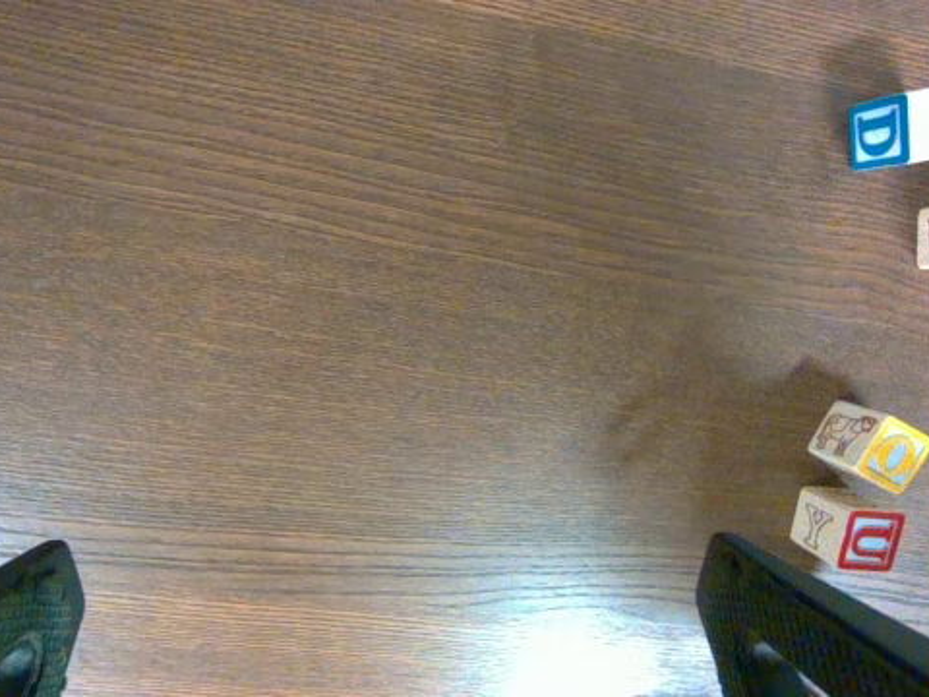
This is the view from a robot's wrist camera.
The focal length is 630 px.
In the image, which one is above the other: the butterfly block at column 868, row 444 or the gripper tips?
In the image, the butterfly block at column 868, row 444 is above the gripper tips.
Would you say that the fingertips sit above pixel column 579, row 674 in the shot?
Yes.
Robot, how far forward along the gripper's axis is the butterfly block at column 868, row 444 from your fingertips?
170 millimetres or so.
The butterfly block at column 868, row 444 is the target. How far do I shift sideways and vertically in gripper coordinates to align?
Go 220 millimetres right and 94 millimetres down.
